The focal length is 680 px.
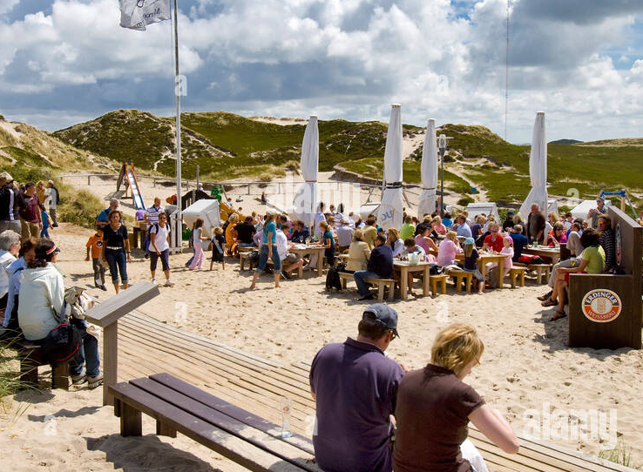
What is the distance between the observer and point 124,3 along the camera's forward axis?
1749cm

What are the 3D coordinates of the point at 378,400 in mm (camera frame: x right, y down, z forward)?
(298, 861, 3571)

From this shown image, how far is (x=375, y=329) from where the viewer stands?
362cm

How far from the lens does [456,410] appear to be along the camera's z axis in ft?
10.3

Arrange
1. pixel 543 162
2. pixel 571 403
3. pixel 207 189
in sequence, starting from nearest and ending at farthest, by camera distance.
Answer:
1. pixel 571 403
2. pixel 543 162
3. pixel 207 189

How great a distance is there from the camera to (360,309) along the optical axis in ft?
35.7

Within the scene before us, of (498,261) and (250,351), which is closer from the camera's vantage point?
(250,351)

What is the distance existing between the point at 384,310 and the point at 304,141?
1360 cm

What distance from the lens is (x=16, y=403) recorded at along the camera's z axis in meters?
5.59

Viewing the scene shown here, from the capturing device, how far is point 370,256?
12.2 meters

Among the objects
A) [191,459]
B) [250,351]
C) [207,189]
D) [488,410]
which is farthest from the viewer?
[207,189]

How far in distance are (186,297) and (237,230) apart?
407 centimetres

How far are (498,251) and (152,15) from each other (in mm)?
10570

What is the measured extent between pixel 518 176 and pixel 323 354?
6872 centimetres

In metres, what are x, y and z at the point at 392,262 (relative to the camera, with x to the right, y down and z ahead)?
(1.25, 0.47, 12.00)

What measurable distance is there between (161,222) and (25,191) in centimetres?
279

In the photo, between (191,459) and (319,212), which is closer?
(191,459)

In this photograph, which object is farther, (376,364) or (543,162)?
(543,162)

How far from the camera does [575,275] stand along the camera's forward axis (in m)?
8.56

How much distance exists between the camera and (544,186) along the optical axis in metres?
17.2

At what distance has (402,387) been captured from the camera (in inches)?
132

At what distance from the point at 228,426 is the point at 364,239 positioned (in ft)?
29.7

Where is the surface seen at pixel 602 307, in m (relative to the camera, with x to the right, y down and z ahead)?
(3.48, 0.89, 8.48)
